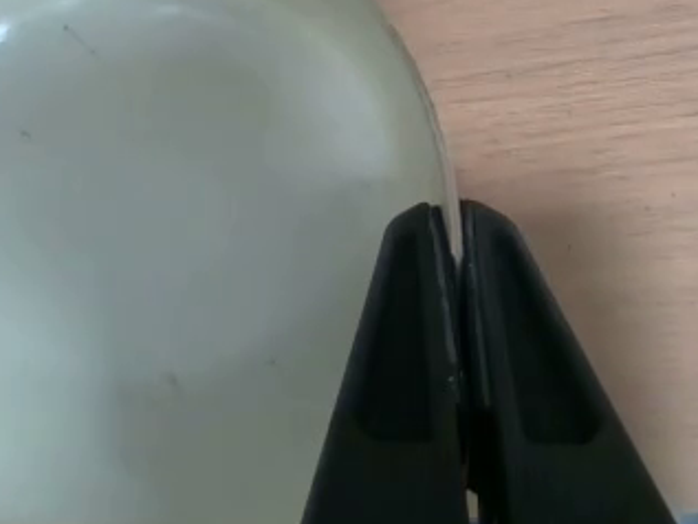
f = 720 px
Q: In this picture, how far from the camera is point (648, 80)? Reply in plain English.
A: The estimated depth of point (648, 80) from the camera is 17.2cm.
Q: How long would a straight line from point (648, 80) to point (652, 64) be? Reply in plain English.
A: Between point (648, 80) and point (652, 64), the distance is 0.4cm.
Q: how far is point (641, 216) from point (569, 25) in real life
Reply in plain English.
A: The 3D distance between point (569, 25) and point (641, 216) comes to 5.2cm.
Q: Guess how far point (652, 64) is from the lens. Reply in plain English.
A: The image puts point (652, 64) at a depth of 17.2cm.
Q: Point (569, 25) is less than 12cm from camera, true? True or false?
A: False
